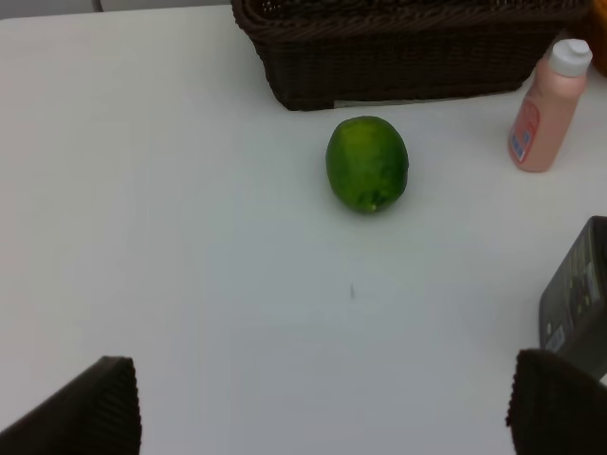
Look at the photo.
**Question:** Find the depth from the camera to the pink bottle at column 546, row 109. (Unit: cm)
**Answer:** approx. 42.7 cm

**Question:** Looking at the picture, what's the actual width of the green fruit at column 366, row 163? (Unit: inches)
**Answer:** approx. 2.4 in

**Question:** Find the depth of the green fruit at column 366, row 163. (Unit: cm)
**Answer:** approx. 41.8 cm

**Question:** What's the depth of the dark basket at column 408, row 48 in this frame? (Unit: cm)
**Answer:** approx. 46.4 cm

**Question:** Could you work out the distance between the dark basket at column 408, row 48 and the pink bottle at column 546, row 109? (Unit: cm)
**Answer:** approx. 11.6 cm

